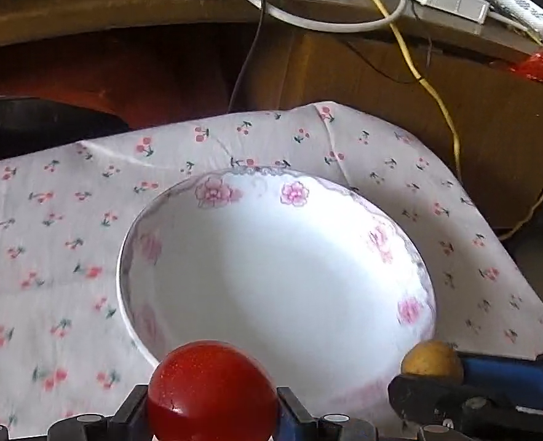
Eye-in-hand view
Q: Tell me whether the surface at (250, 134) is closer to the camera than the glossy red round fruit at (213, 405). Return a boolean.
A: False
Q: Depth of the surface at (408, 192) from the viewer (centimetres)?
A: Around 38 centimetres
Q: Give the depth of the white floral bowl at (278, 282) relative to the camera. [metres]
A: Around 0.28 metres
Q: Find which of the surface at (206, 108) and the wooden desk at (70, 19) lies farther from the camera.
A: The surface at (206, 108)
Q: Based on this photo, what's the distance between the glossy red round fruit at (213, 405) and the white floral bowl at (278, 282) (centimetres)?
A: Around 17 centimetres
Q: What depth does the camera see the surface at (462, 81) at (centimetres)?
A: Around 44 centimetres
